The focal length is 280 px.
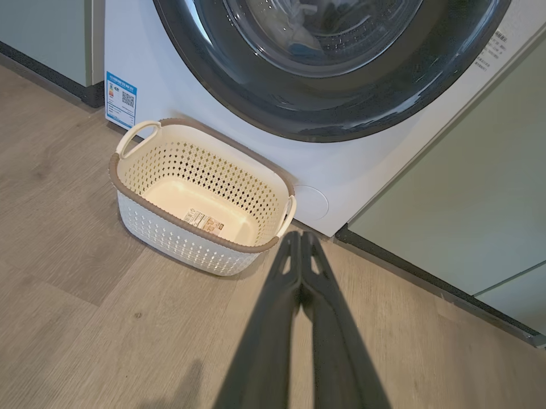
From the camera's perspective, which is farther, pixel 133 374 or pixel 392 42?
pixel 133 374

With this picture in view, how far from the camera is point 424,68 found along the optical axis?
13.52 inches

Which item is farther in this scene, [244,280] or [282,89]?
[244,280]

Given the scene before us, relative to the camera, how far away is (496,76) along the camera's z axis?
1.131 ft

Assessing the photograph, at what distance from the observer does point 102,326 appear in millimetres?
428

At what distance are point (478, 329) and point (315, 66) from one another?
827 millimetres

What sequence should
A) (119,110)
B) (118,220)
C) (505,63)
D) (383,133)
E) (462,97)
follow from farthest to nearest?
(119,110) > (118,220) > (383,133) > (462,97) > (505,63)

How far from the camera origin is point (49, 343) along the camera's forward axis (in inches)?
15.60

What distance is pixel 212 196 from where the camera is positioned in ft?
2.10

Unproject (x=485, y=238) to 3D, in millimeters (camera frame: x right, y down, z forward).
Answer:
(444, 74, 539)

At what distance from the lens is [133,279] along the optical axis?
1.581 ft

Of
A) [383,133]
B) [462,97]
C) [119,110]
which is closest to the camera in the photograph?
[462,97]

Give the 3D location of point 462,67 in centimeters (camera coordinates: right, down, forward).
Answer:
(24.0, -17.5, 32.2)

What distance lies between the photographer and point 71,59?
55.6cm

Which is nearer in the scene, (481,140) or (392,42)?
(392,42)

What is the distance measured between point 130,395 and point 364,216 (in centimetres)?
49.7

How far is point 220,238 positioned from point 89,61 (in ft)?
1.47

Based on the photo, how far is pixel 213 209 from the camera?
62.7 centimetres

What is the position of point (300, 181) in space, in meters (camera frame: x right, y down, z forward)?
(0.057, -0.047, 0.584)

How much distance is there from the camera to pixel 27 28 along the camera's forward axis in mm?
537

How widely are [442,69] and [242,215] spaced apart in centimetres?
46.7

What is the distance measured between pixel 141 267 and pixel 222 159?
0.818ft

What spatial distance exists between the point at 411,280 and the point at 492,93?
0.52 meters
